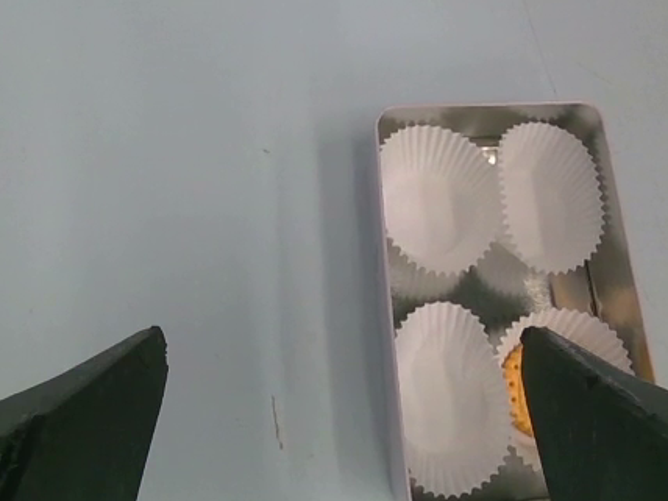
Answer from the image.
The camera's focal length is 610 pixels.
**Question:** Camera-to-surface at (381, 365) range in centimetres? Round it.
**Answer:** 30 cm.

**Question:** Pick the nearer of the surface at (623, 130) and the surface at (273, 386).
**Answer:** The surface at (273, 386).

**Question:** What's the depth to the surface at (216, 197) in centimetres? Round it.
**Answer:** 33 cm.

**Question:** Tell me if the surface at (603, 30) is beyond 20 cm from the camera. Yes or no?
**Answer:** Yes.

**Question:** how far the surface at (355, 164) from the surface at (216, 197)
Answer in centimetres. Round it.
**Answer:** 8 cm.

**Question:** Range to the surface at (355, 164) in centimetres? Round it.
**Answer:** 34 cm.

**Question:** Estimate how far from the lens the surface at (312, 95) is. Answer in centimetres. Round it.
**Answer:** 35 cm.

